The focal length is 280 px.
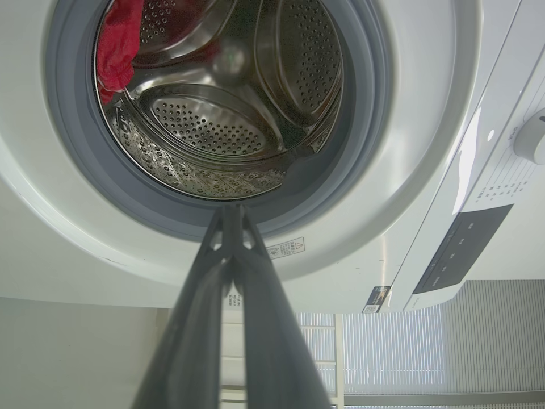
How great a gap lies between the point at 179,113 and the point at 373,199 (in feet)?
1.667

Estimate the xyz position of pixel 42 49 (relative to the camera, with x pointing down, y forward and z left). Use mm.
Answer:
(-148, 231, 218)

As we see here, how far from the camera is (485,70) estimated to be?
0.262 metres

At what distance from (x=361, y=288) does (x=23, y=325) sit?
737 mm

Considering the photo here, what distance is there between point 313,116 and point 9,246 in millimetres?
629

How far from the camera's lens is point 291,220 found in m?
0.366

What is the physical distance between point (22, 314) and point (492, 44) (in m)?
0.921

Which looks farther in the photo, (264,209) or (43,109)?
(264,209)

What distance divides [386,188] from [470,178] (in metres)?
0.088

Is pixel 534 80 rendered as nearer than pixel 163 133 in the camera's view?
Yes

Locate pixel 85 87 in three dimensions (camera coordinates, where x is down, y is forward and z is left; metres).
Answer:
(-0.137, 0.295, 0.218)

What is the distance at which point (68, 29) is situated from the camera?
0.738 feet

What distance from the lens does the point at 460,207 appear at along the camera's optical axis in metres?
0.354

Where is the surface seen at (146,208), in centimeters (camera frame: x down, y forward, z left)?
(0.6, 34.6, 16.4)

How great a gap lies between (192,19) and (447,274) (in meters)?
0.642

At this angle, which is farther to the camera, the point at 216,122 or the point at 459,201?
the point at 216,122

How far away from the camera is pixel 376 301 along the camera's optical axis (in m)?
0.447

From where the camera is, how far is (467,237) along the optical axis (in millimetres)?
391

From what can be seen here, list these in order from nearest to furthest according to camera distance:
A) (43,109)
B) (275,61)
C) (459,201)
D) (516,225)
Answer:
1. (43,109)
2. (459,201)
3. (516,225)
4. (275,61)

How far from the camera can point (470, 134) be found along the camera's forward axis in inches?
11.77

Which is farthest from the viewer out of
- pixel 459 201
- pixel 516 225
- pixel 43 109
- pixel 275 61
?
pixel 275 61

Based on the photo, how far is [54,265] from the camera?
37.0cm

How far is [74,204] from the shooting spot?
33.3 centimetres
